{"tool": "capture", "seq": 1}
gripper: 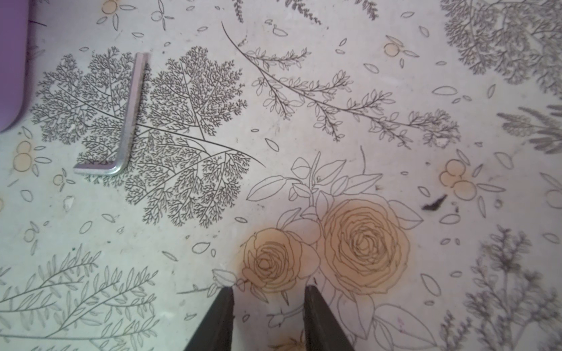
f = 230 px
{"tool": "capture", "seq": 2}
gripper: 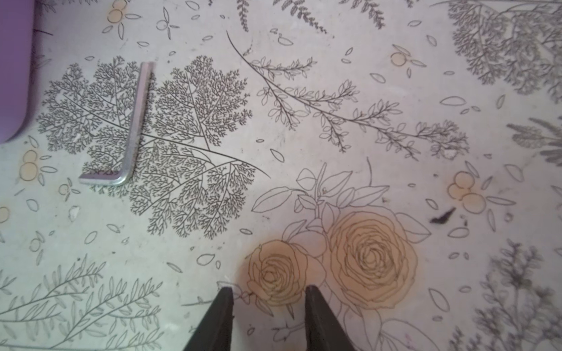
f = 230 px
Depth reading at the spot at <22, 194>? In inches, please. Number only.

4.4

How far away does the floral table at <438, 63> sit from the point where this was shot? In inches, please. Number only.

4.6

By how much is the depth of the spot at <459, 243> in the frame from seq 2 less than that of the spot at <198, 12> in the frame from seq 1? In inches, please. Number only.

0.9

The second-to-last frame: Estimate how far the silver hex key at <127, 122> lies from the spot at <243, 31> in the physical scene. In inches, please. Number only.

3.0

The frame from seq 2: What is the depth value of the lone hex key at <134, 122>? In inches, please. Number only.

4.4

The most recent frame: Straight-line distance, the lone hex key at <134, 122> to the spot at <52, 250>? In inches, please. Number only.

2.8

